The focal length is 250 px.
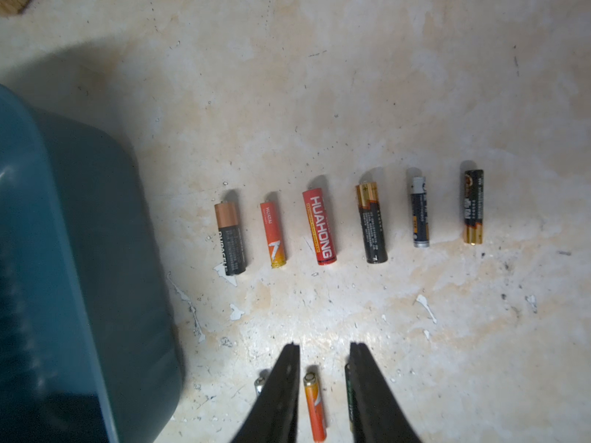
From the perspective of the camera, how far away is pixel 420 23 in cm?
15.1

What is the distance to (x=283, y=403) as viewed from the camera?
0.215 feet

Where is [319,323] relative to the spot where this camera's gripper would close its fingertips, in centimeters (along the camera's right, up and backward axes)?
(0.6, -1.9, -8.5)

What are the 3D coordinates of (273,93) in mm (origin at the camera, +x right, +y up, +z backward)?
(-15, 84, -175)

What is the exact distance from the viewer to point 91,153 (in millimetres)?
169

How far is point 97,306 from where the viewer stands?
5.82 inches

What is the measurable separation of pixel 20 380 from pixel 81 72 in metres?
0.241

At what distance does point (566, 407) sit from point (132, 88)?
0.366 meters

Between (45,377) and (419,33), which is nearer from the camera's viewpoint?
(419,33)

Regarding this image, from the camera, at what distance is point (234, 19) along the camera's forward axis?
17.7 centimetres

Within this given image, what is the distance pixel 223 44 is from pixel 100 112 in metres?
0.112

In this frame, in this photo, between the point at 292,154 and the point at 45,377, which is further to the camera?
the point at 45,377

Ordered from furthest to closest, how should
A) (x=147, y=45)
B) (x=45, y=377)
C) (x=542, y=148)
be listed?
(x=45, y=377)
(x=147, y=45)
(x=542, y=148)

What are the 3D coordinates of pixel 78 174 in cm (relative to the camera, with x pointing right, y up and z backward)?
(-12.7, 2.6, -15.6)

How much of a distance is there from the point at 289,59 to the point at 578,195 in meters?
0.201

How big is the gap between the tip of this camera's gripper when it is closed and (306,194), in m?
0.095

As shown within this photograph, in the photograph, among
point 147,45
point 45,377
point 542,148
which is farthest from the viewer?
point 45,377

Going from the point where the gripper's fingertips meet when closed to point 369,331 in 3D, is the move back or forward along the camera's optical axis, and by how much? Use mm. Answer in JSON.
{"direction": "forward", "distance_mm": 77}

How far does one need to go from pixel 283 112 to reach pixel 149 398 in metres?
0.196

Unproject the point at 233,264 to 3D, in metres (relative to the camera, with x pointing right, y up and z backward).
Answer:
(-0.042, -0.028, -0.176)

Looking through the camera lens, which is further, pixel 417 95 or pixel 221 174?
pixel 221 174

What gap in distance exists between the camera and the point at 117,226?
175 millimetres

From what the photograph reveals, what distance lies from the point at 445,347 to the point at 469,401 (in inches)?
1.49

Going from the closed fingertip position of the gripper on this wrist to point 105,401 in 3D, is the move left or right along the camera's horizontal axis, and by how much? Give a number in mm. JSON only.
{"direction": "left", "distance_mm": 112}

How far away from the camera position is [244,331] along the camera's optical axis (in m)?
0.193

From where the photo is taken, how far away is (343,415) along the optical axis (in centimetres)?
18.0

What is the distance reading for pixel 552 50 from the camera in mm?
136
